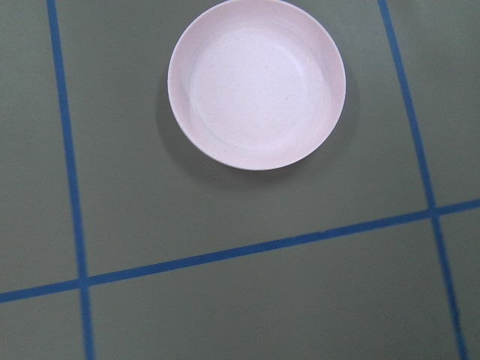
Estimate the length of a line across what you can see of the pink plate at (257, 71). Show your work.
Real size ≈ 19.6 cm
Edge pixels: (168, 85), (345, 85)
Apparent size = 345 - 168 = 177 px
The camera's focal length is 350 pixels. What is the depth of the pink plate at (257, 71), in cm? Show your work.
Depth = focal length × real size / apparent size = 350 × 19.6 / 177 = 38.8 cm
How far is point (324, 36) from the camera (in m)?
0.393
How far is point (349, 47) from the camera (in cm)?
41.8
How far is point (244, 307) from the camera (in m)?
0.372
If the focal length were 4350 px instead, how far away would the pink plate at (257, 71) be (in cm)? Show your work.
Depth = focal length × real size / apparent size = 4350 × 19.6 / 177 = 481.7 cm
